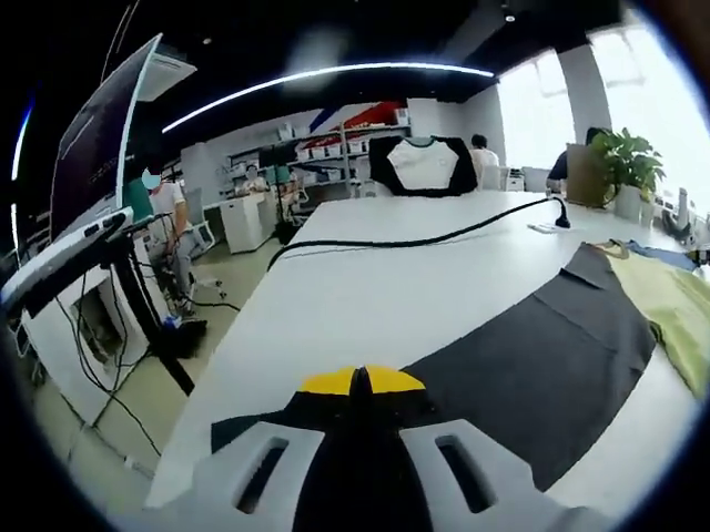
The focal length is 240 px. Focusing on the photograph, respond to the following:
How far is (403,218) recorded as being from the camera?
0.466 metres

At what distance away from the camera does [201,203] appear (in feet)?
5.471

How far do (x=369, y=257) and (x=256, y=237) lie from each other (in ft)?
10.515

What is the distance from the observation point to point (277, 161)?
316.5 centimetres

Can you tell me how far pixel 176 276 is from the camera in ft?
4.623

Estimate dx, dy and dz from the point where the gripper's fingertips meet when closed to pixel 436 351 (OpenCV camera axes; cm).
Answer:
(4.7, 0.3, 0.4)

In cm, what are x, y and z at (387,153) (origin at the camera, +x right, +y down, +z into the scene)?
(10.4, -46.4, 90.7)

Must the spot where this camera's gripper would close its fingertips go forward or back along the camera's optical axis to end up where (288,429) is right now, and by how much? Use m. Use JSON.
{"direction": "back", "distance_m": 0.066}

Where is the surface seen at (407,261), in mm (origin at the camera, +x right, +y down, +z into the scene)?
(51, -3, 263)

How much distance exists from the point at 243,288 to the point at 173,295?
2.213 feet

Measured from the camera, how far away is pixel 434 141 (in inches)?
36.68

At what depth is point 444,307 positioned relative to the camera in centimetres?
17.1

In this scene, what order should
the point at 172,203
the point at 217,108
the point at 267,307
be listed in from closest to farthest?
the point at 267,307, the point at 172,203, the point at 217,108

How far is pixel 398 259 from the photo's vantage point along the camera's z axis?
0.268m

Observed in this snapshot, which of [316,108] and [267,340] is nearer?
[267,340]

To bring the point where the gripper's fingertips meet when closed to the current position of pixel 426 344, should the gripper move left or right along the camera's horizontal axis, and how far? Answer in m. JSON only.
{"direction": "right", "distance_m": 0.042}

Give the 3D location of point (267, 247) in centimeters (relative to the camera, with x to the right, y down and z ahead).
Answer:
(-133.3, -21.8, 307.6)

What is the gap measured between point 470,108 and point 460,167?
15.353ft

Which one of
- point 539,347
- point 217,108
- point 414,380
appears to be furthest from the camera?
point 217,108

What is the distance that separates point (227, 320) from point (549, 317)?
176.3 cm

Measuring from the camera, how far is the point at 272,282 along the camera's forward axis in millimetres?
241

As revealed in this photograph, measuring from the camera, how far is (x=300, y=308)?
189mm

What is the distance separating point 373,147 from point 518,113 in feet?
11.865

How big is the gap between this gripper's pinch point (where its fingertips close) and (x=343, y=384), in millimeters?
39

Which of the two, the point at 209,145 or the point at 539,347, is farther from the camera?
the point at 209,145

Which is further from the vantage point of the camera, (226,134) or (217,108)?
(226,134)

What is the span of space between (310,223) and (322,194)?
15.029 feet
